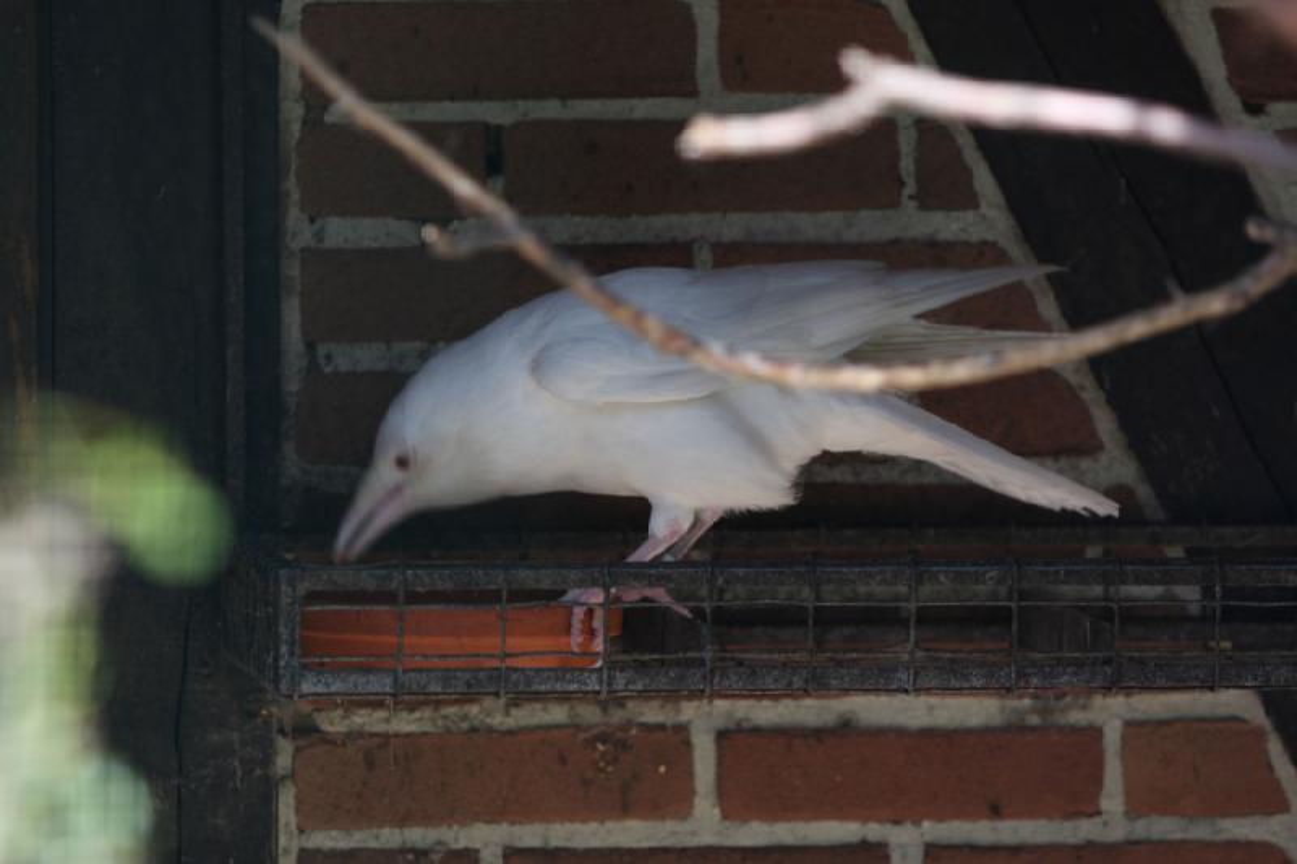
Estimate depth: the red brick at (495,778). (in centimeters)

148.6 cm

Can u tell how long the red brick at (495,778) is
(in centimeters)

21.5 cm

